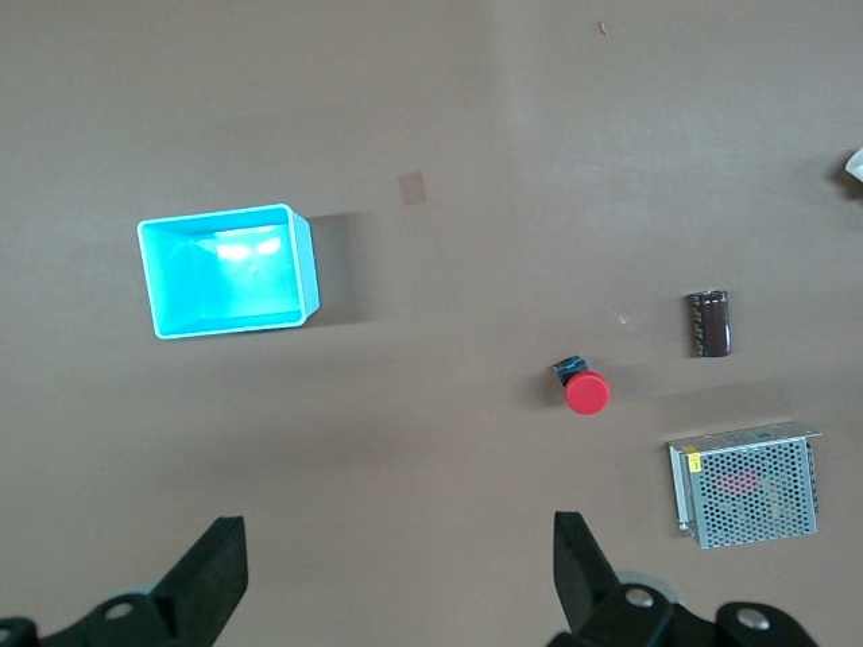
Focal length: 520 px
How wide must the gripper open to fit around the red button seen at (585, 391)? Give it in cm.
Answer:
I'd estimate 3.9 centimeters.
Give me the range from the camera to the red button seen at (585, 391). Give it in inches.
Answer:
Estimated at 18.0 inches.
